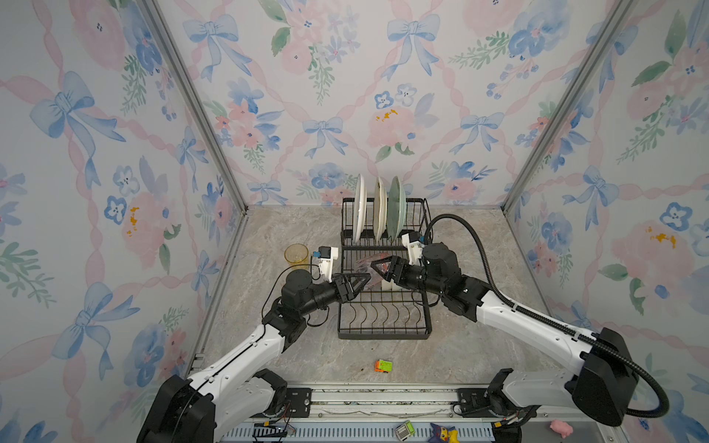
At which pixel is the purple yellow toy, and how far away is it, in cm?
(451, 432), 69.1 cm
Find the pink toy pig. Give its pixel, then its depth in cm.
(565, 429), 69.8 cm
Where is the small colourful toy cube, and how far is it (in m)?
(380, 365), 0.791 m
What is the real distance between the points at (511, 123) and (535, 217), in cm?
37.4
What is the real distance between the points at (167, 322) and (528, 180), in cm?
134.9
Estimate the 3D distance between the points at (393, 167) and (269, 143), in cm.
48.8
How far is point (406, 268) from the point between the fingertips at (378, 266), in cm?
10.4
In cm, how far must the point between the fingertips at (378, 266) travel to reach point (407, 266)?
10.4
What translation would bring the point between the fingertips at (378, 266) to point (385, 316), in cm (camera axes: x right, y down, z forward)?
3.3, 17.8, 13.9
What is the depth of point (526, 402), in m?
0.595
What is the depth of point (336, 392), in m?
0.783
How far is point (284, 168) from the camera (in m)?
1.114
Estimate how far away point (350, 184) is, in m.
1.189
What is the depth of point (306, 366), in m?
0.816
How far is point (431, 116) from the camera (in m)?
0.954
